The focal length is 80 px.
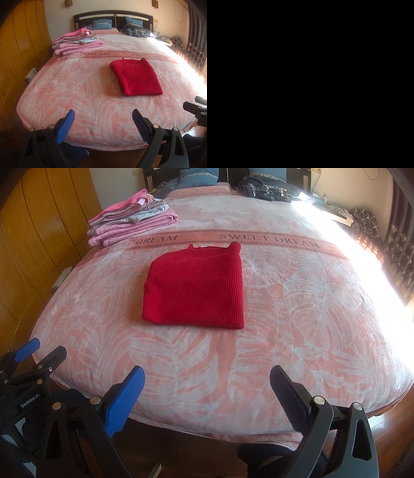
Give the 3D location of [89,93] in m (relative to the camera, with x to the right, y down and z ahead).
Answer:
(-0.060, 0.025, 0.338)

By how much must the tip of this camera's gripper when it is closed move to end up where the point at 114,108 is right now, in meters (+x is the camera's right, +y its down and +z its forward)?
(0.041, 0.040, 0.153)

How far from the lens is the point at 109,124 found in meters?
0.242

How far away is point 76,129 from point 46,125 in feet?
0.479

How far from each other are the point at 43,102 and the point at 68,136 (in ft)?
0.734

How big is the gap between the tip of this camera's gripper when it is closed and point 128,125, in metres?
0.158

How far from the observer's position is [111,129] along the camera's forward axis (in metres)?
0.229

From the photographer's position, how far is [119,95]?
325 mm

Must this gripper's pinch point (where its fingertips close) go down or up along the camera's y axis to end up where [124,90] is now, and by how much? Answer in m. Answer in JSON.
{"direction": "up", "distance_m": 0.025}

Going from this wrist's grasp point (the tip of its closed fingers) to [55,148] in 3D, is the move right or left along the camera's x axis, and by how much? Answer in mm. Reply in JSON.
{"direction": "left", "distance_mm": 39}

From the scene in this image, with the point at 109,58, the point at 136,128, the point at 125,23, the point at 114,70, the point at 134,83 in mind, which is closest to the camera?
the point at 136,128

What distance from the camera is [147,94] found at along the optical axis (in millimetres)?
303

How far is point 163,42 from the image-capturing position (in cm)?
123.5

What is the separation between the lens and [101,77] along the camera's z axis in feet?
1.325

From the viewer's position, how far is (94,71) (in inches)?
17.48

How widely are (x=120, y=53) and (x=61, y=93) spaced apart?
0.535 metres

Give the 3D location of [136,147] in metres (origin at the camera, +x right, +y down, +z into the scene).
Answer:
(0.126, 0.226, 0.215)

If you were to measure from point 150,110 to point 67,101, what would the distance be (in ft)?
1.121

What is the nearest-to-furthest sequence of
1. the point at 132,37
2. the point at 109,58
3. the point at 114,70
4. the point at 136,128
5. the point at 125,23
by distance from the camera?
the point at 136,128 → the point at 114,70 → the point at 109,58 → the point at 132,37 → the point at 125,23

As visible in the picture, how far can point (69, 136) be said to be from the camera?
223mm

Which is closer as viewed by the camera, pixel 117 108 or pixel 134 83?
pixel 117 108

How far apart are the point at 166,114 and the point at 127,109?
6.76 inches

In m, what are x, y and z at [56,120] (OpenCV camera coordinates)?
(-0.183, 0.128, 0.252)

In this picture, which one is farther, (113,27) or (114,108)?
(113,27)

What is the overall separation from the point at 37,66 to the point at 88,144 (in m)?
1.985

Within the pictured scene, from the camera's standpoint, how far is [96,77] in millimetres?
403
